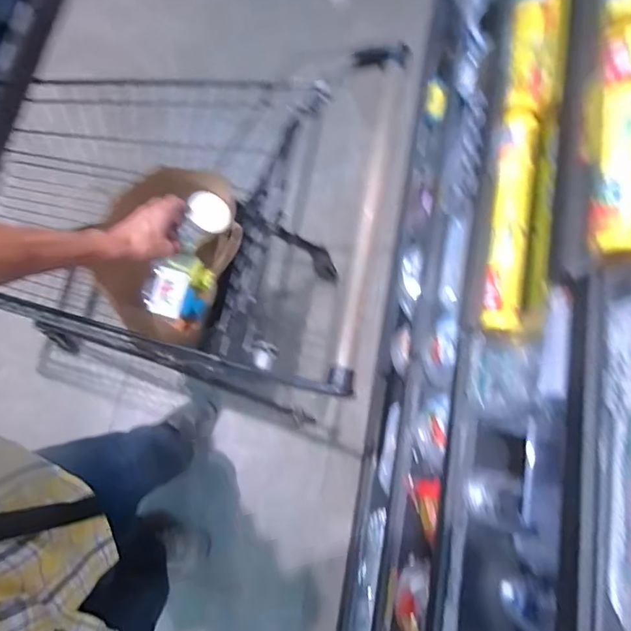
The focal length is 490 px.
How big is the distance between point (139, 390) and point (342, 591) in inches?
28.87

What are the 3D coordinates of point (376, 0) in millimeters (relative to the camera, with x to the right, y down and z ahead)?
(219, -1175, 1829)

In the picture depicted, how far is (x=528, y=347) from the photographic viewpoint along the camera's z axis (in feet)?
2.04

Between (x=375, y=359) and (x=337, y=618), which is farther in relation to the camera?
(x=375, y=359)

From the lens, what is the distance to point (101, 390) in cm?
134.8

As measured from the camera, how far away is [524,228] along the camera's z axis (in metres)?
0.78

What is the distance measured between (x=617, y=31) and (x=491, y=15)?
81.0cm

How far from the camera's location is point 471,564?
72.2 centimetres

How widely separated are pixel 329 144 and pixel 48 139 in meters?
0.83

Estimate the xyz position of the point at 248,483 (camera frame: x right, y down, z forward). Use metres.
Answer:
(-0.189, 0.458, 1.342)

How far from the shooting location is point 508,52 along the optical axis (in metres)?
0.88

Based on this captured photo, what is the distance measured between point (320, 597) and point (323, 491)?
0.802 feet

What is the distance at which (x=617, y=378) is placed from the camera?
42.6 centimetres

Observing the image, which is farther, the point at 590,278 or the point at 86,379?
the point at 86,379

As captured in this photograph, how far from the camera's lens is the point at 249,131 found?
86.1 cm

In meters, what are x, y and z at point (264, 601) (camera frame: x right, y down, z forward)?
(-0.130, 0.701, 1.215)

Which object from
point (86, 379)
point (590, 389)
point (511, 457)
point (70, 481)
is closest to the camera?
point (590, 389)

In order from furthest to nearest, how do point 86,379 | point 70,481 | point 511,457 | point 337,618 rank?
point 86,379, point 337,618, point 511,457, point 70,481

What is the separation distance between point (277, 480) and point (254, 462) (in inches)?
3.15

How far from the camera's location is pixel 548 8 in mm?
811

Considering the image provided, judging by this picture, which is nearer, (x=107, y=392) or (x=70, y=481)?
(x=70, y=481)

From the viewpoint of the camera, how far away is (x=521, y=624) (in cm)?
65.0

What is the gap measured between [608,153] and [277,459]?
3.597 ft
